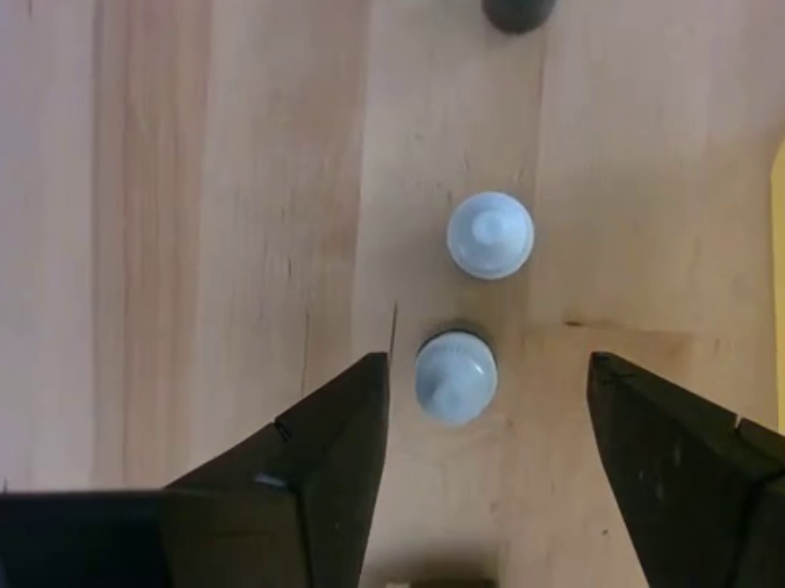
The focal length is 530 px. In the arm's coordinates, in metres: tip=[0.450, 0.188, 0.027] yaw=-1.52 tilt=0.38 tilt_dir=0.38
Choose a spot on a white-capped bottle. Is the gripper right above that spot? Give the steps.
White-capped bottle: at (455, 376)
Going straight down, the gripper lands at: (499, 380)
Error right in the image ≈ -0.007 m
Error up in the image ≈ 0.002 m
Image right, in the arm's axes = (cos(yaw), sin(yaw)) = (cos(-1.52), sin(-1.52)) = (0.051, -0.999)
Image up, in the arm's axes = (-sin(yaw), cos(yaw)) = (0.999, 0.051)
Move = error right × image right + error up × image up = -0.007 × (0.051, -0.999) + 0.002 × (0.999, 0.051) = (0.002, 0.007) m
Target = tip + move = (0.450, 0.188) + (0.002, 0.007) = (0.452, 0.195) m
Length of the move = √(0.002² + 0.007²) = 0.007 m
Lined up (within 0.02 m)? 0.007 < 0.02, so yes
